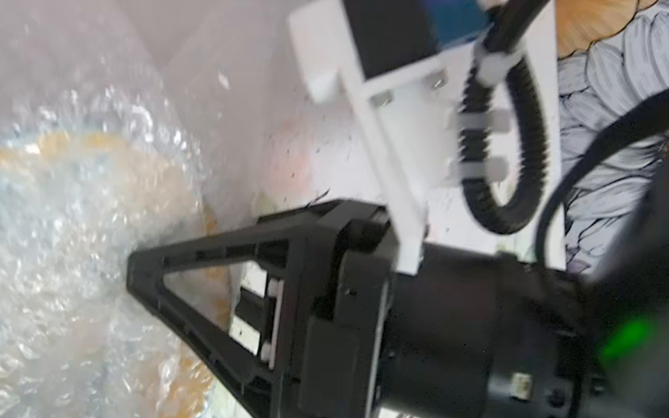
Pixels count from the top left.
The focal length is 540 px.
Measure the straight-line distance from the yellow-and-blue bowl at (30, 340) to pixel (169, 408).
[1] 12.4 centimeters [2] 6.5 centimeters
[2]
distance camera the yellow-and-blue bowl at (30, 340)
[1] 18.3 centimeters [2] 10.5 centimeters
[1]
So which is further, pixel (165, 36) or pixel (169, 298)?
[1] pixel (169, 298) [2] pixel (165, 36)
[2]
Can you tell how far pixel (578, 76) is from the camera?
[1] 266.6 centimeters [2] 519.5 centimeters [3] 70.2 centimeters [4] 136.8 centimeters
[3]
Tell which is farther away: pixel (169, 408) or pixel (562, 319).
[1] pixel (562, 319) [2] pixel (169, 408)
[2]
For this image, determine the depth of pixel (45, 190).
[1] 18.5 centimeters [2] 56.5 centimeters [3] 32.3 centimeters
[1]
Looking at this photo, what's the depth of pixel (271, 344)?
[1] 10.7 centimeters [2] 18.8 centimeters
[2]
